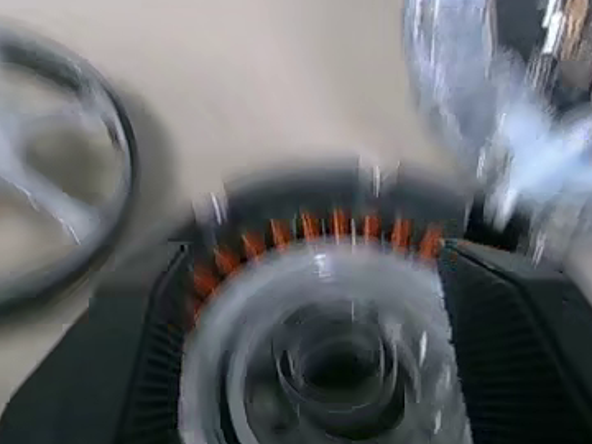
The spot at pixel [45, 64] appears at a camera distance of 16.0 cm.
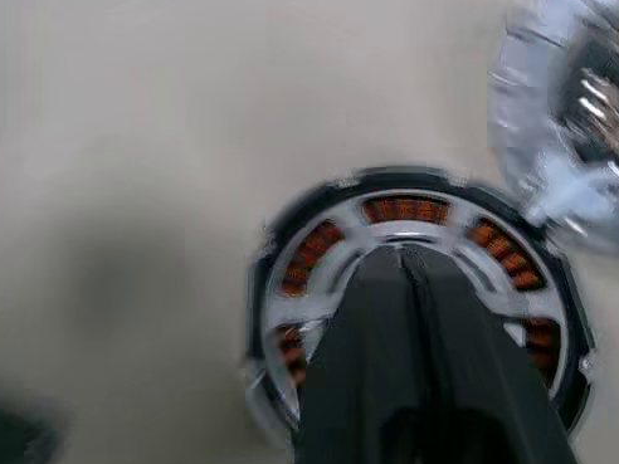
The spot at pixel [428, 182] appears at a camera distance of 12.2 cm.
